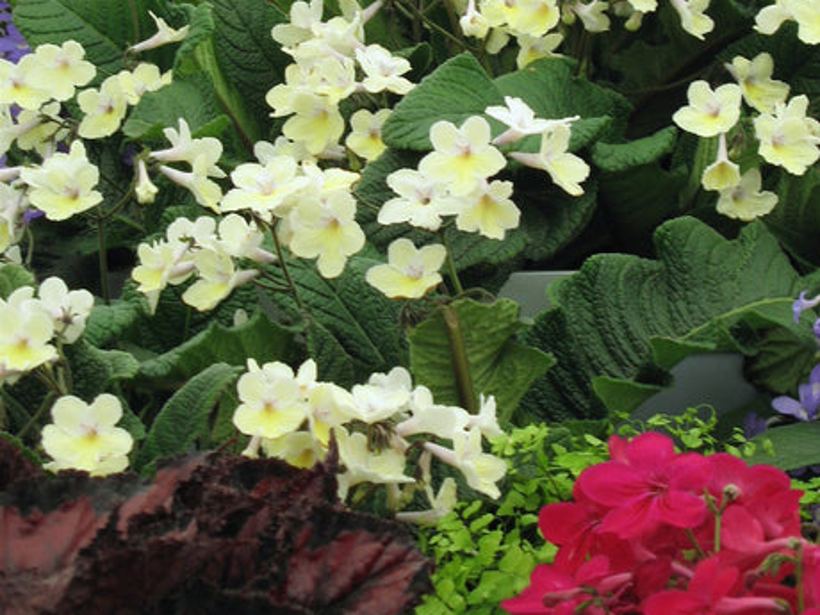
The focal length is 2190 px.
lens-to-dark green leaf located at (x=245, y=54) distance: 146.7cm.
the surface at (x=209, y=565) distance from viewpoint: 85.8cm.
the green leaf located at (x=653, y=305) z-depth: 127.3cm.
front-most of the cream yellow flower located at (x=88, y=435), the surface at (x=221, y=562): The surface at (x=221, y=562).
